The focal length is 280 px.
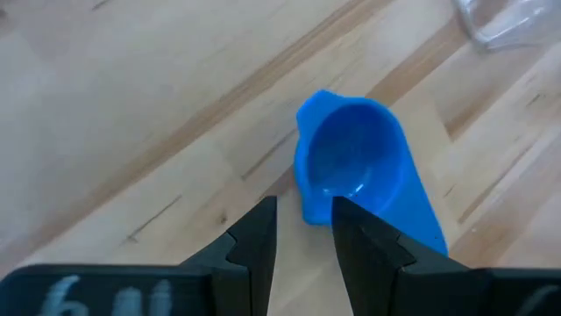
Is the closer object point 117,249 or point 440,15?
point 117,249

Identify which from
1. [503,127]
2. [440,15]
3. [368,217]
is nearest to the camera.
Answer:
[368,217]

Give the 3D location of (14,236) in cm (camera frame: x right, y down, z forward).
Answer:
(-9.0, 2.6, 9.5)

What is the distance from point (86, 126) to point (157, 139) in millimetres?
24

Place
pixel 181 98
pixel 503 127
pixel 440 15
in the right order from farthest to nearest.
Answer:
pixel 503 127 → pixel 440 15 → pixel 181 98

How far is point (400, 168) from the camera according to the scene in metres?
0.12

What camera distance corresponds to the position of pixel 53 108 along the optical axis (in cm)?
9.6

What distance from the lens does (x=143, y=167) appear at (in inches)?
4.23

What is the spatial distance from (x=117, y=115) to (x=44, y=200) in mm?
38

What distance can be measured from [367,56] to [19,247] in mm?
160

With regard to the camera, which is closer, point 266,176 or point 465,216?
point 266,176

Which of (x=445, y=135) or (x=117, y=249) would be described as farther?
(x=445, y=135)

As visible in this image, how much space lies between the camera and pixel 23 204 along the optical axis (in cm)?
9.5

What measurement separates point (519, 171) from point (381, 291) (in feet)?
0.61

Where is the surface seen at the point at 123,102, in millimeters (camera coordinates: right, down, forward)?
(-58, -21, 103)

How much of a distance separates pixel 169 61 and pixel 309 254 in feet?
0.34

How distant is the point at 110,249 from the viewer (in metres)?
0.10

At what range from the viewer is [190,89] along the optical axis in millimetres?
111

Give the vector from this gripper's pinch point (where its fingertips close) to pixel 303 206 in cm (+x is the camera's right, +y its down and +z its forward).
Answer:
(-0.1, 0.1, 1.3)

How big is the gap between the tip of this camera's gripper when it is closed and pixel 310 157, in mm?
25

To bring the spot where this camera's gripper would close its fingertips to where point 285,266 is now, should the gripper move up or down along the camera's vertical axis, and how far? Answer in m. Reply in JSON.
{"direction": "down", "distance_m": 0.030}

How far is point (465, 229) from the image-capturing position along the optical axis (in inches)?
6.84

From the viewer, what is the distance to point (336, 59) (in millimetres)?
133

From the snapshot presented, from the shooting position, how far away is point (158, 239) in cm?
11.1

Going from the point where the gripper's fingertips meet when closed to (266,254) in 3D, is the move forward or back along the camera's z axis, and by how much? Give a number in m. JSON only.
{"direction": "back", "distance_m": 0.035}

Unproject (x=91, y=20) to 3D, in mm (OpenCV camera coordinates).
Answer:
(-67, -49, 98)

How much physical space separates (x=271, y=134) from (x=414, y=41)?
94 millimetres
